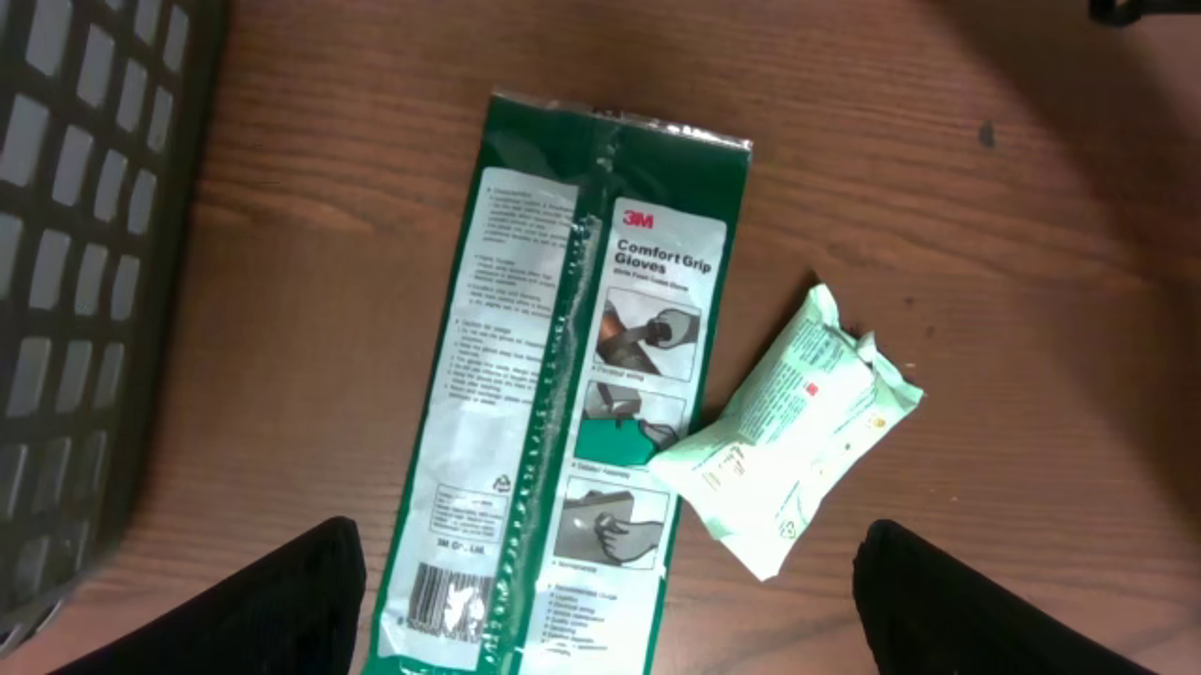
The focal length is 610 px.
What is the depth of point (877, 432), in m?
0.30
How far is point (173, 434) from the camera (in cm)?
28.6
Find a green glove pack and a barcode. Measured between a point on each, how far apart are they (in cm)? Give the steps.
Green glove pack: pixel (522, 589), depth ≈ 28.2 cm
Barcode: pixel (447, 600), depth ≈ 27.8 cm
Difference in the image plane ≈ 3.4 cm
Depth difference = 28.2 - 27.8 = 0.4 cm
Distance = sqrt(difference in the image plane^2 + depth difference^2) = sqrt(3.4^2 + 0.4^2) = 3.4 cm
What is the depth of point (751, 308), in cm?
31.9
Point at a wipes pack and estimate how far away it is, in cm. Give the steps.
Pixel: (822, 396)
Edges: (706, 525), (875, 346)
Size in the image = sqrt((875 - 706)^2 + (525 - 346)^2) = 246 px
Physical size ≈ 12.3 cm
Distance from the camera = focal length * physical size / size in the image = 610 * 12.3 / 246 = 30.5 cm
